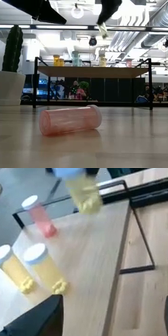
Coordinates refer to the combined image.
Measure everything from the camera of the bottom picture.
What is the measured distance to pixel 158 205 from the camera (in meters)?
0.626

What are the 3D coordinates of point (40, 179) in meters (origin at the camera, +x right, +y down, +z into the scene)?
(-0.556, -0.927, 3.572)

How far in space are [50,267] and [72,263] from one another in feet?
0.189

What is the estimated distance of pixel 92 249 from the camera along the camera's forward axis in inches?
13.96

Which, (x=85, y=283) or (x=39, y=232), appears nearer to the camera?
(x=85, y=283)

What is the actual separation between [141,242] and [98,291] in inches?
11.28

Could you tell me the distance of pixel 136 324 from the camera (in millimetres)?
416

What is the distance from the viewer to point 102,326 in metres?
0.258

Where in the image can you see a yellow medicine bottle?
(86,193)

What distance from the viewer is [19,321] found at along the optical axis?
77 millimetres

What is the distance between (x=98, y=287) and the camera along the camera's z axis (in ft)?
0.980

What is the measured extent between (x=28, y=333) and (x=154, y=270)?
1.424ft

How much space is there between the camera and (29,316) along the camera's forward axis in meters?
0.085

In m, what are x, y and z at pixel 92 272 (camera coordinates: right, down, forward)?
(0.011, 0.024, 0.322)

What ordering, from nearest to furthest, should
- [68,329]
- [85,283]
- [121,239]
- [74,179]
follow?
[74,179]
[68,329]
[85,283]
[121,239]

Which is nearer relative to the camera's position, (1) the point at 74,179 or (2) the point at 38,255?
(1) the point at 74,179

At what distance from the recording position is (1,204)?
3516mm

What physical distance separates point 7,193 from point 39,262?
11.989 ft
